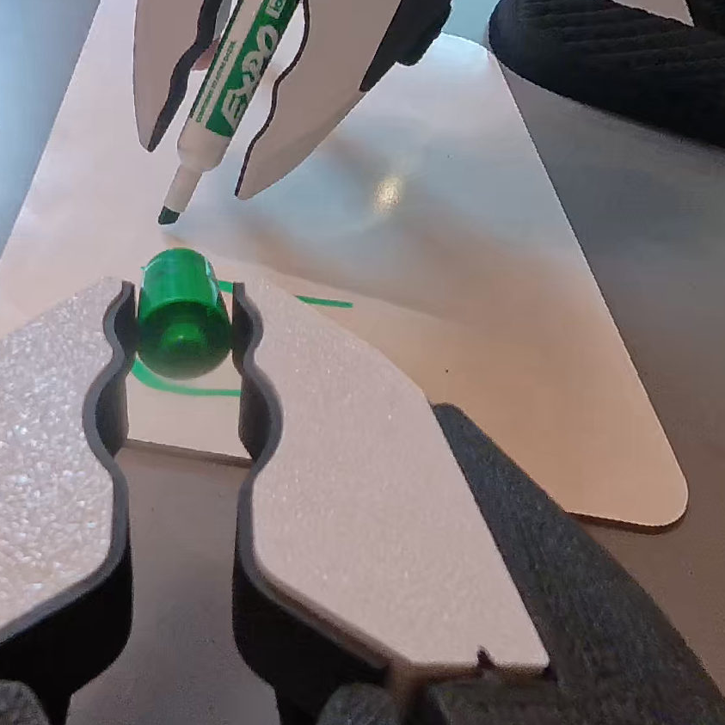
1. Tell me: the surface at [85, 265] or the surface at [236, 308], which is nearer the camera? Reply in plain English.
The surface at [236, 308], by the look of it.
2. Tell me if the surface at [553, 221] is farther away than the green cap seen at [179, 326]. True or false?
true
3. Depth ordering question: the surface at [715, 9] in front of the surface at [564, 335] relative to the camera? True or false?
false
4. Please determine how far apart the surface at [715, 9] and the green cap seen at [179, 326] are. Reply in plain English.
About 109.8 centimeters apart.
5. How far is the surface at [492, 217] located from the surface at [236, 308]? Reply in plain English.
It comes to 22.5 centimeters.
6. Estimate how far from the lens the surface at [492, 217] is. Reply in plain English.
Close to 32.4 centimeters.
